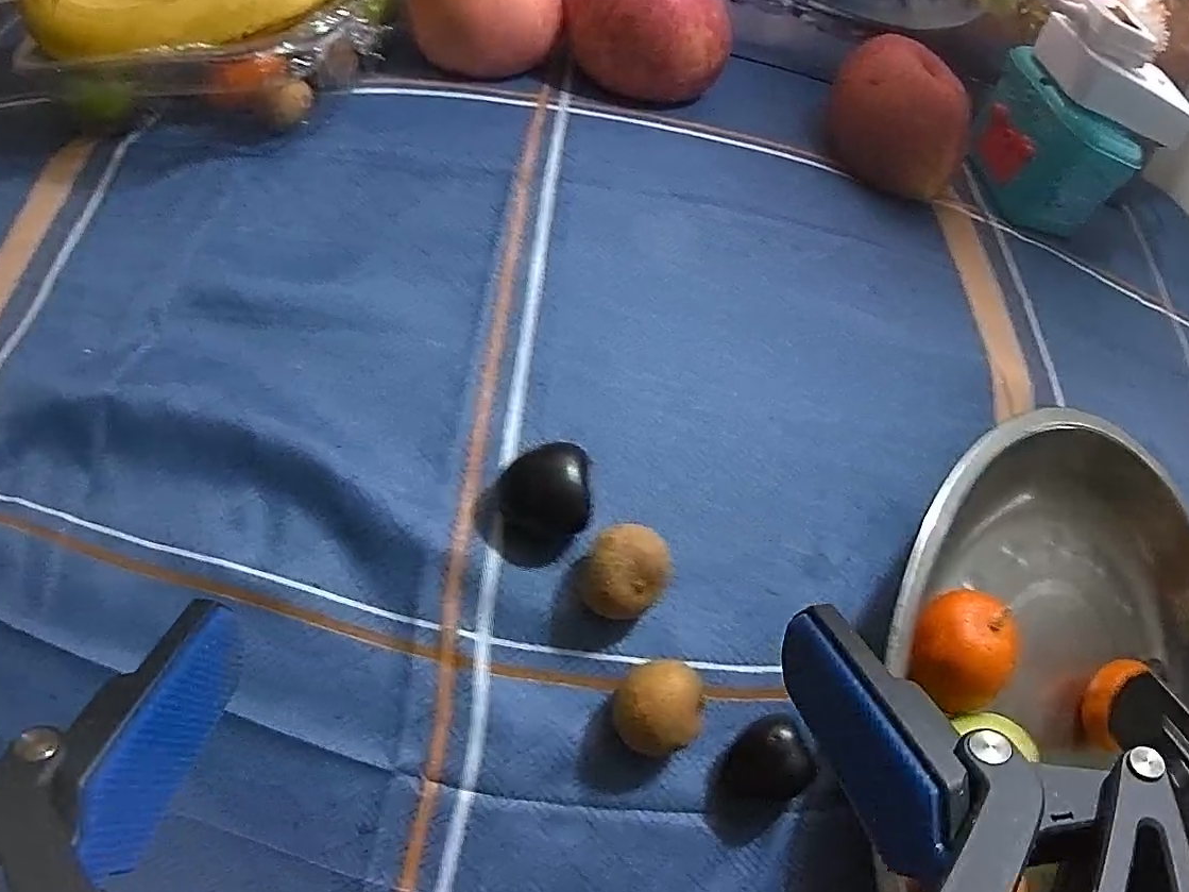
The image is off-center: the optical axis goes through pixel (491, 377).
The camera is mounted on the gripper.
Locate the dark plum in 3D relative to the camera. Output x, y, z in mm, where the axes are x right, y down, z forward. [11, 21, 177]
